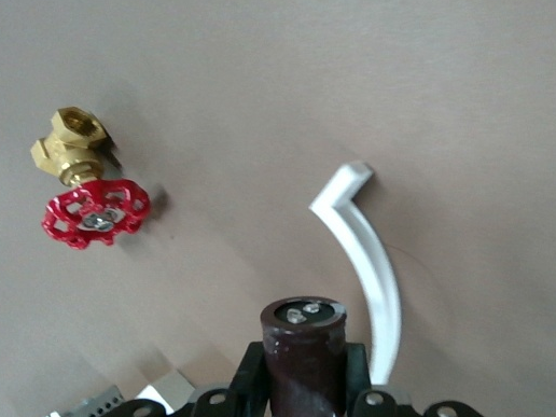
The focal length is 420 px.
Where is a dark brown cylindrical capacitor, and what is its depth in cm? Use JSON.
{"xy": [303, 329], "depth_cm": 13.4}
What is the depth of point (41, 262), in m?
0.28
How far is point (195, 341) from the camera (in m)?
0.25
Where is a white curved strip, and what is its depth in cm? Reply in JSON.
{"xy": [334, 207], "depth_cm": 18.7}
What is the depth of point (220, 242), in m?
0.23
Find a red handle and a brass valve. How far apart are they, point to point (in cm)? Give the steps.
Red handle: pixel (99, 208), depth: about 20.8 cm
Brass valve: pixel (66, 154), depth: about 22.3 cm
Gap across the image: about 4.0 cm
Depth gap = 22.3 - 20.8 = 1.5 cm
Distance = sqrt(gap across the image^2 + depth gap^2) = sqrt(4.0^2 + 1.5^2) = 4.3 cm
